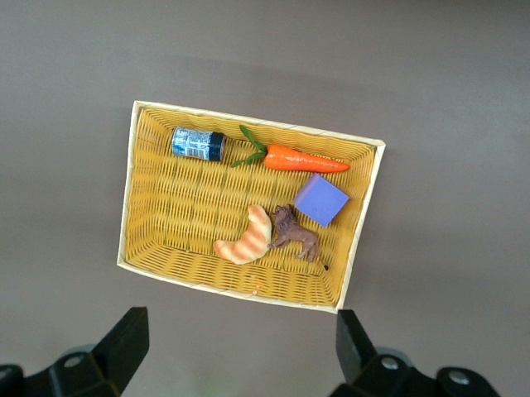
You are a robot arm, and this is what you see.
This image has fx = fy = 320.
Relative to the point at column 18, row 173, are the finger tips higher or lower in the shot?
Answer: lower
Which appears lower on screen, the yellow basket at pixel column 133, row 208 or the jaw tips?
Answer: the jaw tips
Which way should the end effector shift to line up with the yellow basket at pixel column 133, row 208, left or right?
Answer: left
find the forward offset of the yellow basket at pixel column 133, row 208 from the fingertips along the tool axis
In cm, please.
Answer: about 37.9 cm
